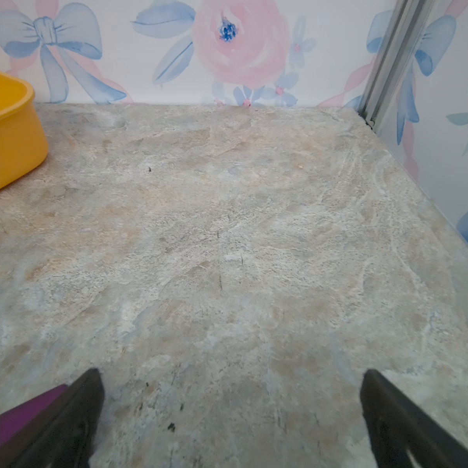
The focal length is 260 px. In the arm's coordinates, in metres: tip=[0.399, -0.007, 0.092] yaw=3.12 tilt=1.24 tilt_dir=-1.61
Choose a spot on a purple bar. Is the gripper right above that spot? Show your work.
Purple bar: pixel (11, 421)
Where the gripper would land: (231, 433)
Error right in the image ~ -0.119 m
Error up in the image ~ -0.001 m
Image right, in the arm's axes = (cos(yaw), sin(yaw)) = (cos(3.12), sin(3.12)) = (-1.000, 0.022)
Image up, in the arm's axes = (-sin(yaw), cos(yaw)) = (-0.022, -1.000)
Move = error right * image right + error up * image up = -0.119 * (-1.000, 0.022) + (-0.001) * (-0.022, -1.000) = (0.119, -0.002) m
New position = tip + move = (0.399, -0.007) + (0.119, -0.002) = (0.518, -0.009) m
Distance to move = sqrt(0.119**2 + (-0.002)**2) = 0.119 m
Lined up (within 0.02 m)? 0.119 >= 0.02, so no
